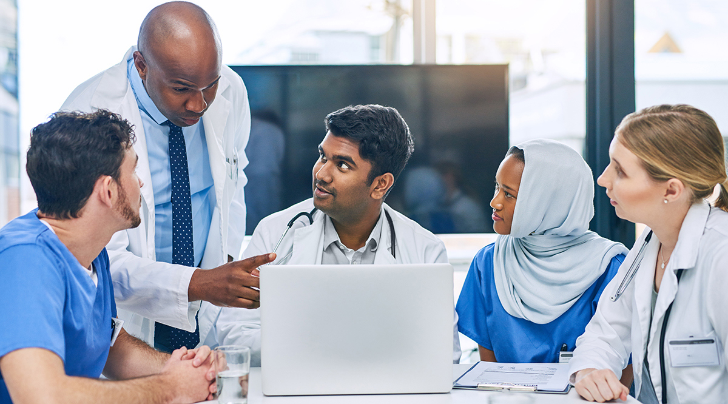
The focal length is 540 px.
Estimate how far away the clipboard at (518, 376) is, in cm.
127.2
